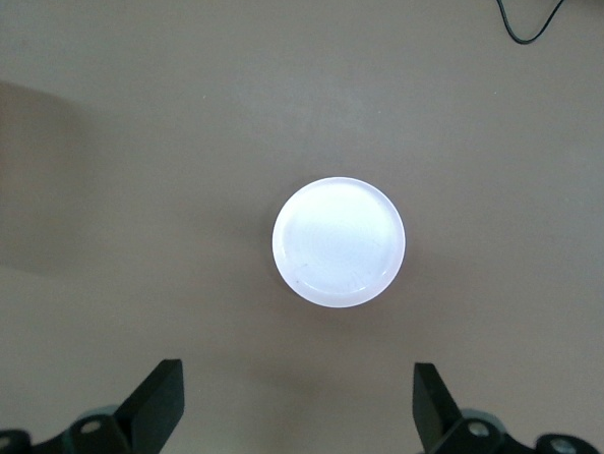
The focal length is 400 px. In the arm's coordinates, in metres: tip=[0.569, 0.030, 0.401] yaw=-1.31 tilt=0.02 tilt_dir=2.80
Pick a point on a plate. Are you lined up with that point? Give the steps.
Plate: at (338, 241)
Where the gripper would land: (320, 234)
Offset right in the picture: about 0.025 m
Offset up in the picture: about -0.011 m
Picture right, in the arm's axes = (cos(yaw), sin(yaw)) = (cos(-1.31), sin(-1.31)) = (0.258, -0.966)
Picture up, in the arm's axes = (-sin(yaw), cos(yaw)) = (0.966, 0.258)
Move = offset right * picture right + offset up * picture up = 0.025 * (0.258, -0.966) + (-0.011) * (0.966, 0.258) = (-0.004, -0.027) m
New position = tip + move = (0.569, 0.030) + (-0.004, -0.027) = (0.565, 0.003) m
Distance to move = sqrt((-0.004)^2 + (-0.027)^2) = 0.027 m
Lined up (within 0.02 m)? 0.027 >= 0.02, so no
